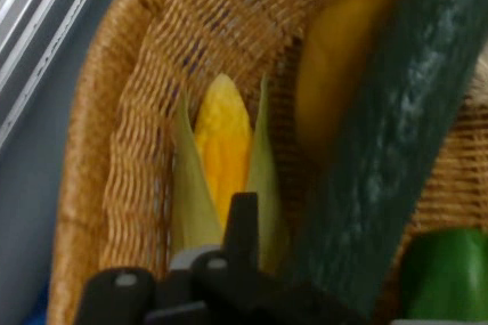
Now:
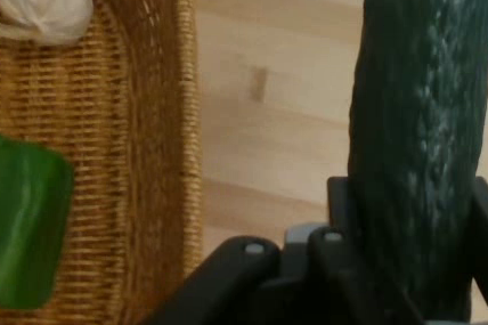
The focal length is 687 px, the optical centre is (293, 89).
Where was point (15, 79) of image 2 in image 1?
[457, 153]
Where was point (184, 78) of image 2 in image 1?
out of view
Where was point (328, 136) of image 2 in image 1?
out of view
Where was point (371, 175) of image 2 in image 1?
moved
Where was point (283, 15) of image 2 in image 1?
out of view
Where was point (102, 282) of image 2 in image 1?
out of view
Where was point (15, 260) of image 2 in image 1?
out of view
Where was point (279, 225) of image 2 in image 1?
out of view
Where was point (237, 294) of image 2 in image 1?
on the gripper
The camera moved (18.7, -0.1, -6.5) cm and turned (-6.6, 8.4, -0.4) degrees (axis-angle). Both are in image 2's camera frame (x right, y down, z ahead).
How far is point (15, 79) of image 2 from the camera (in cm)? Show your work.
Same point in image 1: (457, 153)
Lens distortion: small
With the camera's turn undone = (457, 153) rotated by (6.6, -8.4, 0.4) degrees = (353, 74)
Parallax in x = 353 - 15 = 338 px
Pixels from centre = 353 - 293 = 60 px
Depth = (focal length * move right - pixels from centre * move ahead) / parallax = (687 * 18.7 - 60 * (-6.5)) / 338 = (12846.9 - (-390)) / 338 = 13236.9 / 338 = 39.2 cm
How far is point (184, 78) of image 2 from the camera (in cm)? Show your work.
Same point in image 1: out of view, so can't triangulate
Depth: about 32.9 cm
